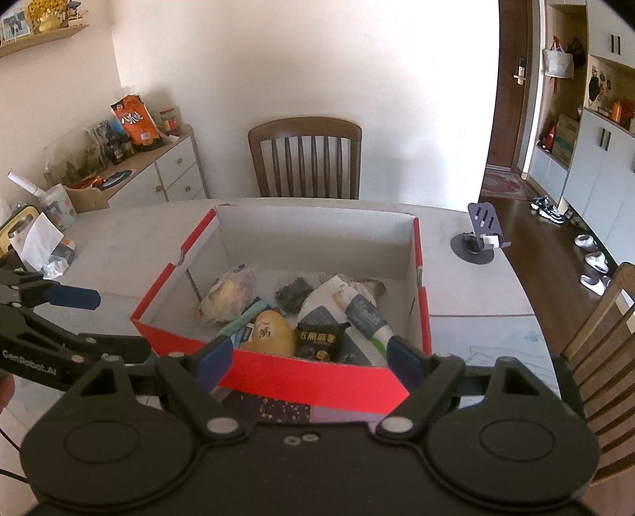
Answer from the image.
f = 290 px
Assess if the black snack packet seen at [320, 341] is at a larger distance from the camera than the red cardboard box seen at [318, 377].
yes
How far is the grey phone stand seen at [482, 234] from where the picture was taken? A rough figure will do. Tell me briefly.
40 centimeters.
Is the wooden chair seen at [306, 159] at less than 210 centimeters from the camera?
yes
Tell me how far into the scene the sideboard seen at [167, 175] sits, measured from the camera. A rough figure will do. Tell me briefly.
101 centimeters.
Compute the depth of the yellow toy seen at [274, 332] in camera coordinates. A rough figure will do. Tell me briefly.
Maybe 29 centimeters.
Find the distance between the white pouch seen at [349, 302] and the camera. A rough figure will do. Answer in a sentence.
It's about 30 centimeters away.
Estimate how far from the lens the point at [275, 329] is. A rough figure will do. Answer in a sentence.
It's roughly 29 centimeters from the lens.
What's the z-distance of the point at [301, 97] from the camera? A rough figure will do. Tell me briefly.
Estimated at 101 centimeters.
